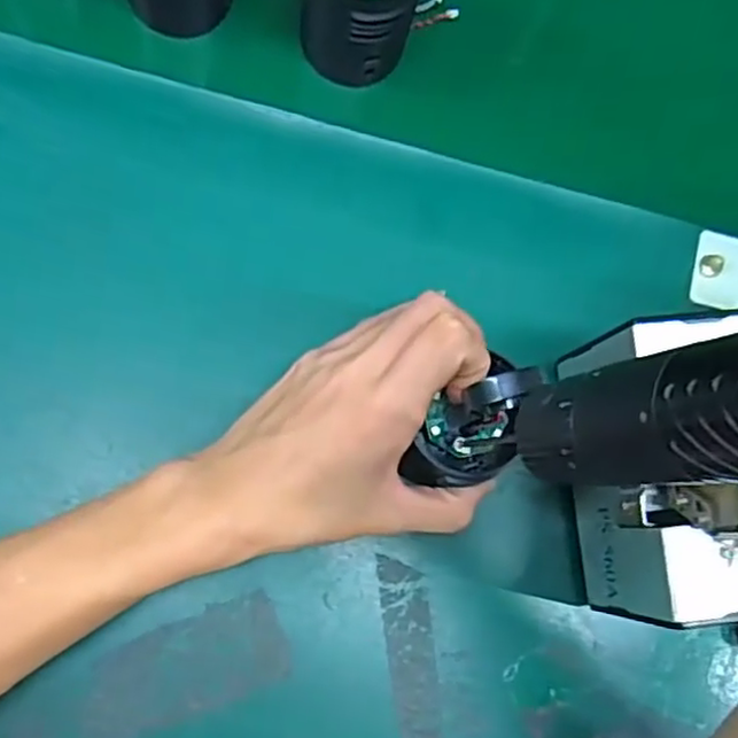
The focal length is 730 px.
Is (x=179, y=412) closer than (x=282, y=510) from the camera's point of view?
No

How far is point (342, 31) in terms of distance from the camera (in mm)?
374

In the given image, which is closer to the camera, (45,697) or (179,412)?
(45,697)

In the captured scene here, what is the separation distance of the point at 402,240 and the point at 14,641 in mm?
263

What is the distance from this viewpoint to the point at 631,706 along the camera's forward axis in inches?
14.22

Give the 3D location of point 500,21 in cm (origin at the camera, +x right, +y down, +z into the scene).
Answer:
(12.9, -34.9, 83.3)

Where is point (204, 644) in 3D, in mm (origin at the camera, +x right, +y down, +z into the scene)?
(-79, 132, 328)

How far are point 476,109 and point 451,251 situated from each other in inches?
21.46

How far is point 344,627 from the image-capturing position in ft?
1.129

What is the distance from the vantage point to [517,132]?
0.905 meters

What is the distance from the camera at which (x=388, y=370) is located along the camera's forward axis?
11.60 inches

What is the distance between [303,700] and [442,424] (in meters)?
0.150

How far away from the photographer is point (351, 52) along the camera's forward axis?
38.6 centimetres

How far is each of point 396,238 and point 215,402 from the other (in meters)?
0.126

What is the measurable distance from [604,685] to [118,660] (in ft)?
0.789

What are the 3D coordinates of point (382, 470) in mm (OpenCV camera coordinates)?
(5, 43, 303)

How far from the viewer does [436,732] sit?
1.119 ft

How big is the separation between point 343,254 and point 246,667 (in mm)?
216

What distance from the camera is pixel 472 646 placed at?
356mm

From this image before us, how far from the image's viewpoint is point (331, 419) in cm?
30.0
